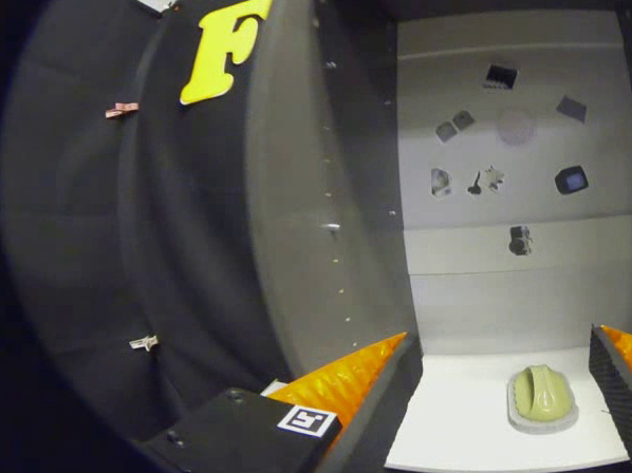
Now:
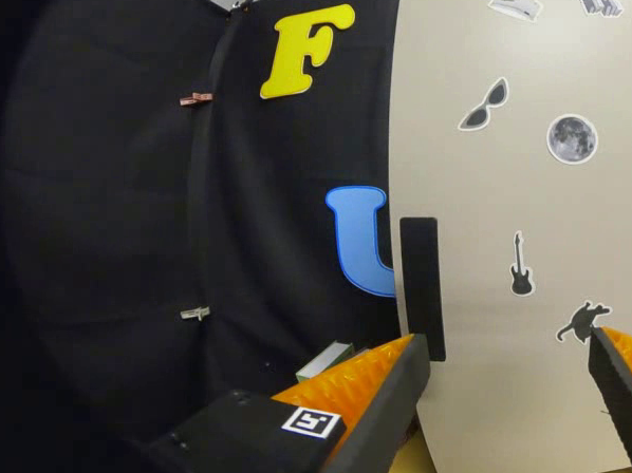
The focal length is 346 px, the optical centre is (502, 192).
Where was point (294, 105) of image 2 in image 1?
[214, 109]
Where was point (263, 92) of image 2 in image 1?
[184, 97]
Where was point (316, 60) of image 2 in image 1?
[238, 57]
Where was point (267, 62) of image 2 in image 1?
[189, 63]
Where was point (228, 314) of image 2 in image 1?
[176, 342]
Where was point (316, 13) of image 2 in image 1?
[242, 5]
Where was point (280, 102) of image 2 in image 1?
[200, 108]
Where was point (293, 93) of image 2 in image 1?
[213, 96]
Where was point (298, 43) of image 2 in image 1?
[221, 40]
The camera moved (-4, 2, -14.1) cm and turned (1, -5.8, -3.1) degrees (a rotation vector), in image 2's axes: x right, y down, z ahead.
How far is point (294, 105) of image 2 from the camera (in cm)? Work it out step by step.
Same point in image 1: (214, 109)
Lens distortion: too large to triangulate
Estimated depth ≈ 79.5 cm
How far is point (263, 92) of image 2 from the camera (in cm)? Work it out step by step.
Same point in image 1: (184, 97)
Lens distortion: too large to triangulate
Estimated depth ≈ 79.3 cm
